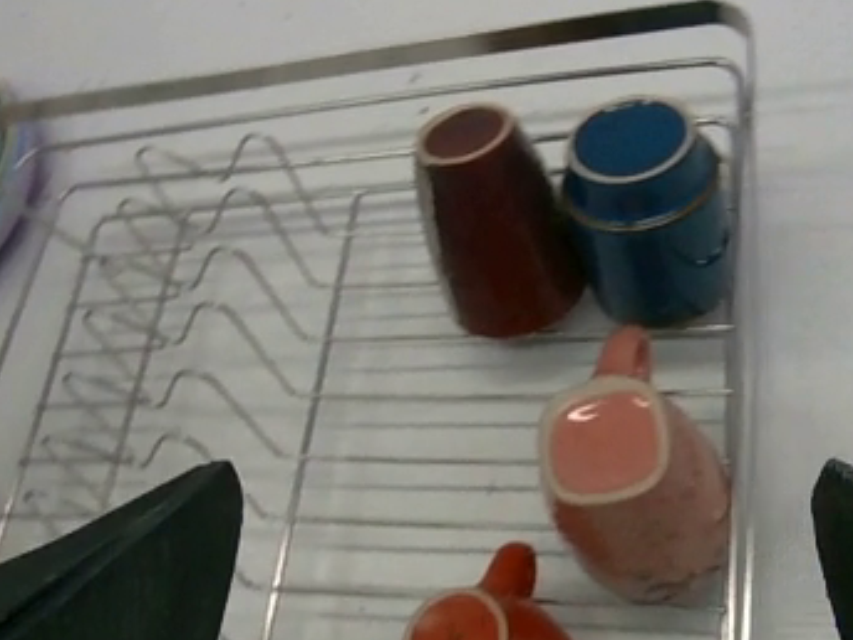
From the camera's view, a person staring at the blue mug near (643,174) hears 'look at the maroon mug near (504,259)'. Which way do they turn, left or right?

left

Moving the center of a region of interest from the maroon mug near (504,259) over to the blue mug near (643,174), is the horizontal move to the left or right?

right

